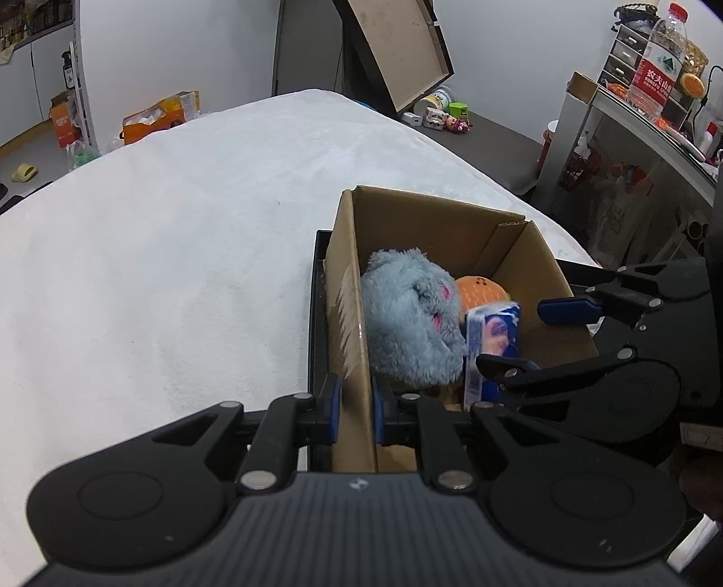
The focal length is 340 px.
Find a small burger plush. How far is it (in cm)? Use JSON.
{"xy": [481, 289], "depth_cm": 26.4}
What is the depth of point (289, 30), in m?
1.15
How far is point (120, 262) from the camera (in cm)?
27.7
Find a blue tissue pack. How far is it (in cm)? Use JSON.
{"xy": [493, 334], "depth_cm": 21.6}
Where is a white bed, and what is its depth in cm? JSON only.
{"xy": [158, 226], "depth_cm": 31.4}
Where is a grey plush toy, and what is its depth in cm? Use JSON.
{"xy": [407, 325], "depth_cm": 18.9}
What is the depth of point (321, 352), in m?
0.23
